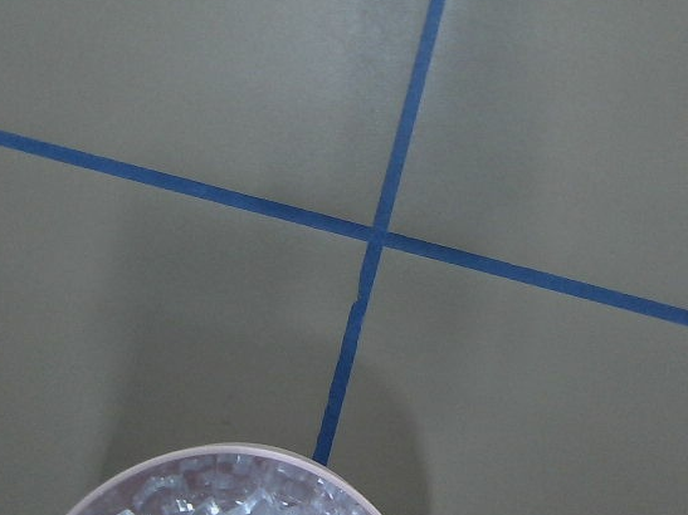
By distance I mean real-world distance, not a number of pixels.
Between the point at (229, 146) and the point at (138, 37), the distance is 94 mm.
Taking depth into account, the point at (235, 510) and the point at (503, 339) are 187 mm apart.
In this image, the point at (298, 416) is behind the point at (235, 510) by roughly 53 mm.
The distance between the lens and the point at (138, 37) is 371 mm.
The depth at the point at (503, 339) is 369 mm.
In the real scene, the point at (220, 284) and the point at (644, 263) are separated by 269 mm, point to point.
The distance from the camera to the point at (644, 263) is 376 mm.
